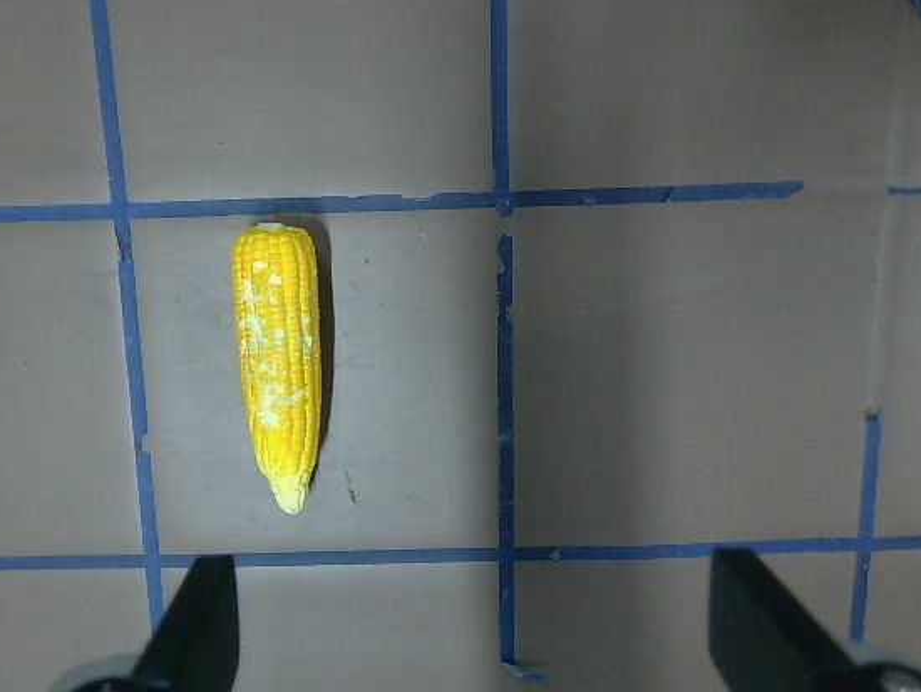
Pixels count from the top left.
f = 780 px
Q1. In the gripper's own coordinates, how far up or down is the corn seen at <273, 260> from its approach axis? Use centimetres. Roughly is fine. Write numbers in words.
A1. four centimetres up

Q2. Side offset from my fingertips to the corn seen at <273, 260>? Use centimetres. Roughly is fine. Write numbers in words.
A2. nine centimetres left

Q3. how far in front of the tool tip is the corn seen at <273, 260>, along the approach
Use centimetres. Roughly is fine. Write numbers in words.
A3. twenty-eight centimetres

